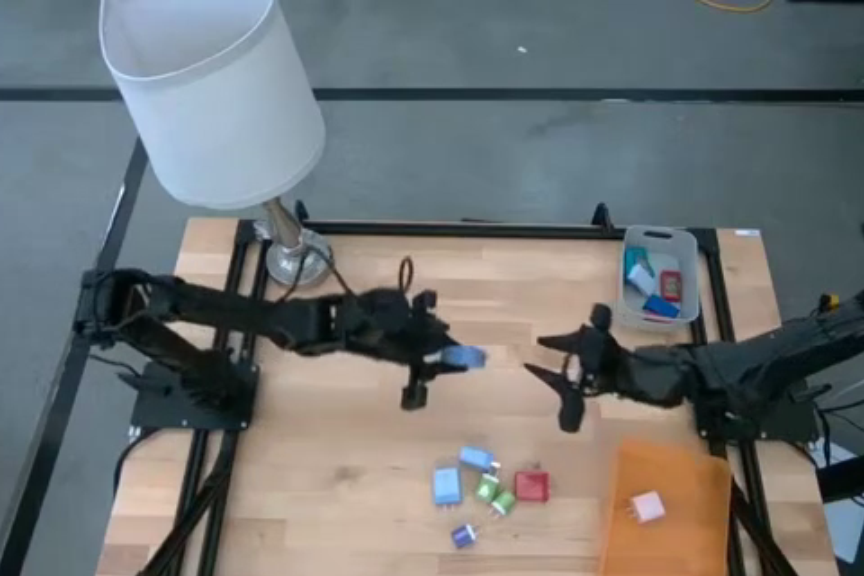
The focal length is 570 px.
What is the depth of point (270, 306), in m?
0.76
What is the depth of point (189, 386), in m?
0.90
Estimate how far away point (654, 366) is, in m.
0.70
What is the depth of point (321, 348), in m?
0.78
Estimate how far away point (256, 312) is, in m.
0.74
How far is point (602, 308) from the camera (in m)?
0.83
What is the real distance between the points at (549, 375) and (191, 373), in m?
0.54
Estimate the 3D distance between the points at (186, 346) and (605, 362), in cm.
60.6
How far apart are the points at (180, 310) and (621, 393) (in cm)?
57.8
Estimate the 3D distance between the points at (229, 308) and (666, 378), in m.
0.55
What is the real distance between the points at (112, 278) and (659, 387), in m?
0.68
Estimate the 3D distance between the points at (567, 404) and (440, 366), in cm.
20.0
